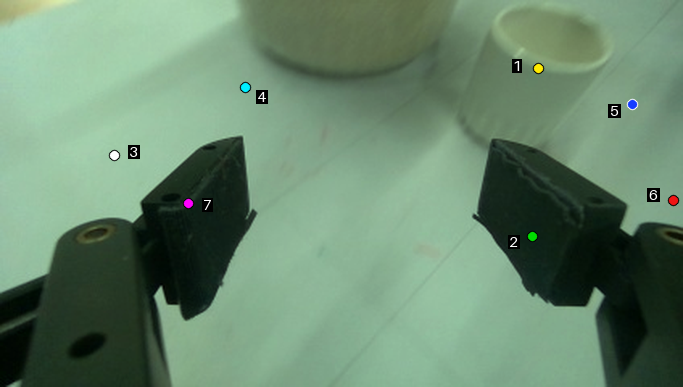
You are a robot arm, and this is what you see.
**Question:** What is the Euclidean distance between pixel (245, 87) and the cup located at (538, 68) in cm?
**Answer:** 19.3

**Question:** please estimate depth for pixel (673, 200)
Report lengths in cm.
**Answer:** 21.6

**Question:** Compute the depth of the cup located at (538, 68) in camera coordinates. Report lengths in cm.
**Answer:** 17.8

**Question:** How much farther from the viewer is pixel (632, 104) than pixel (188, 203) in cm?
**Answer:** 18.9

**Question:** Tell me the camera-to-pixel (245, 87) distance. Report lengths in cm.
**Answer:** 26.2

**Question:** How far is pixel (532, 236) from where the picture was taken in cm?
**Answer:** 8.2

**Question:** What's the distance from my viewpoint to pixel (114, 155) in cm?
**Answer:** 22.2

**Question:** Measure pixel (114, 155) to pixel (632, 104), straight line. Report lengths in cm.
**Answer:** 37.1

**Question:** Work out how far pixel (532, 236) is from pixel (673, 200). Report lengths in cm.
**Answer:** 21.0

